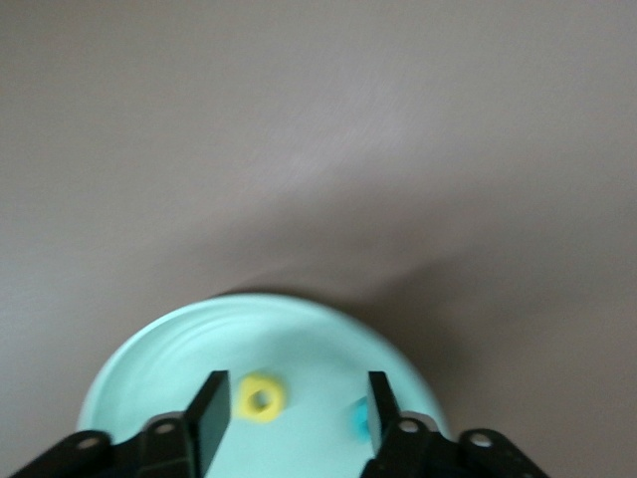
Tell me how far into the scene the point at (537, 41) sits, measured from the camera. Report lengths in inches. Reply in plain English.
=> The point at (537, 41) appears at a camera distance of 7.3 inches.
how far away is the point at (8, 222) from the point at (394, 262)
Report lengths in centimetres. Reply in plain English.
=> distance from the point at (394, 262) to the point at (8, 222) is roughly 22.4 centimetres
